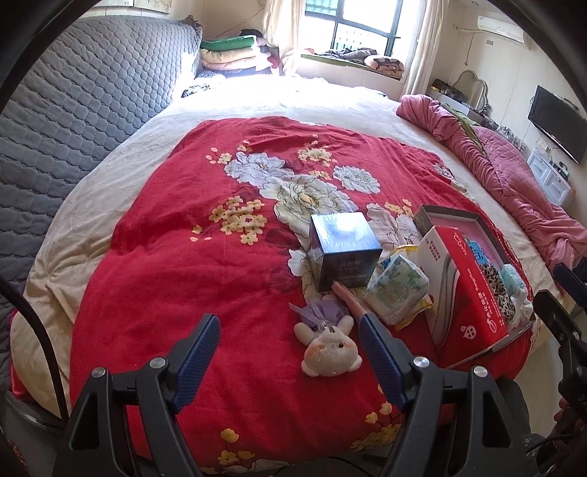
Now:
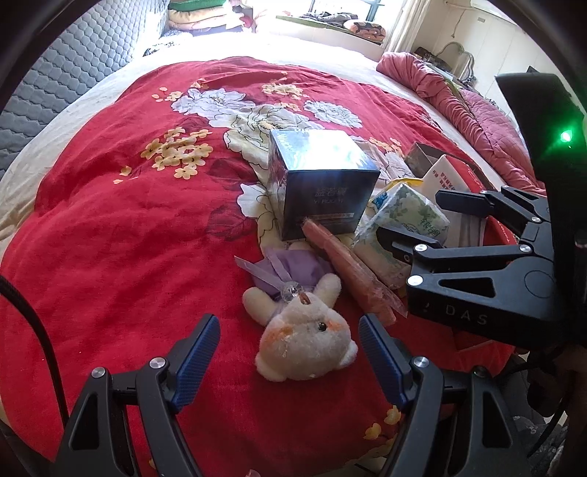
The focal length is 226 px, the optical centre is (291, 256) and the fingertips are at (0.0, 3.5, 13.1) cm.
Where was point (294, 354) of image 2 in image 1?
[324, 360]
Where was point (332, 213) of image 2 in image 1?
[351, 275]
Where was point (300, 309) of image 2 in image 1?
[329, 334]
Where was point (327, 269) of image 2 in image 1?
[346, 312]
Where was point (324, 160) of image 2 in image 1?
[347, 242]
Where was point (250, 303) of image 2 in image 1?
[298, 332]
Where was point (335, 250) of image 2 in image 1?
[351, 301]
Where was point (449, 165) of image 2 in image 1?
[437, 234]
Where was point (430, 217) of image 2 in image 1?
[415, 278]
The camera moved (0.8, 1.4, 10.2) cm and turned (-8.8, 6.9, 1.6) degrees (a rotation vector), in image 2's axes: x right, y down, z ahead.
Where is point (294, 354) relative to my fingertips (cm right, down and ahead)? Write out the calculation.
Match in image 1: (324, 360)
Lens distortion: too large to triangulate
Estimated depth ≈ 11.2 cm
Right of the camera ≈ 0.2 cm
Down from the camera ≈ 5.2 cm
Offset = (right, down, depth) − fingertips = (0.2, 5.2, 11.2) − (0.0, 3.5, 13.1) = (0.2, 1.7, -1.9) cm
If I closed now, would that point be between the fingertips? maybe
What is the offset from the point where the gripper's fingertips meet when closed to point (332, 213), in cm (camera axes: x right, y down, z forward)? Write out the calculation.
Match in image 1: (351, 275)
Lens distortion: small
Corrected for the turn = (351, 275) rotated by (8.8, -6.9, -1.6) degrees = (323, 239)
Shift in y = 239 − 213 = 26 px
Pixels from centre = 239 − 256 = -17 px
Depth = (focal length × move down − pixels from centre × move ahead) / shift = (226 × 1.4 − (-17) × 10.2) / 26 = (316.4 − (-173.4)) / 26 = 489.8 / 26 = 18.8 cm
Right of the camera ≈ 3.5 cm
Down from the camera ≈ -3.7 cm
Offset = (right, down, depth) − fingertips = (3.5, -3.7, 18.8) − (0.0, 3.5, 13.1) = (3.5, -7.2, 5.7) cm
If I closed now, would that point be between the fingertips? no
